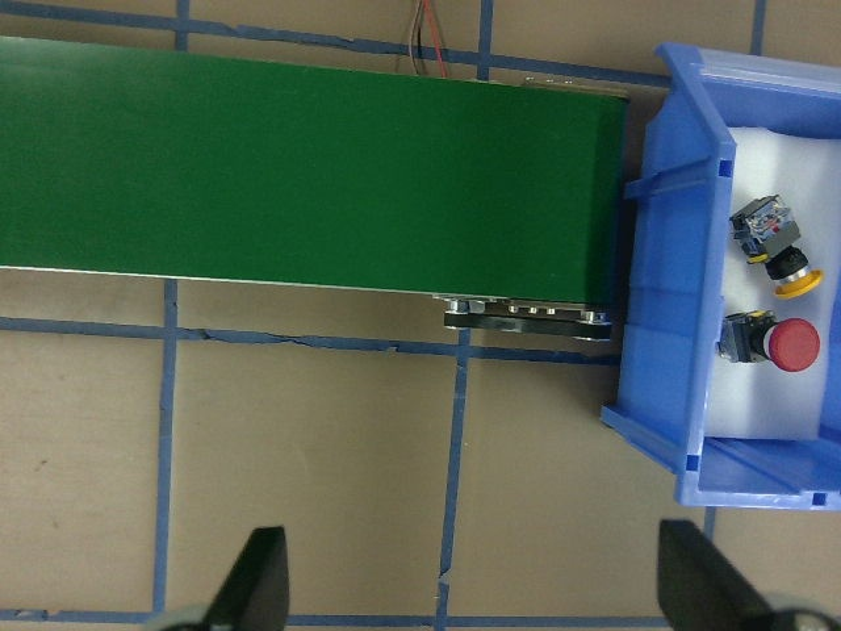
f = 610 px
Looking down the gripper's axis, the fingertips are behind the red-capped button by 10.9 inches.
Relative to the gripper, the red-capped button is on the right.
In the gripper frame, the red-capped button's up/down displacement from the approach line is 0.4 inches up.
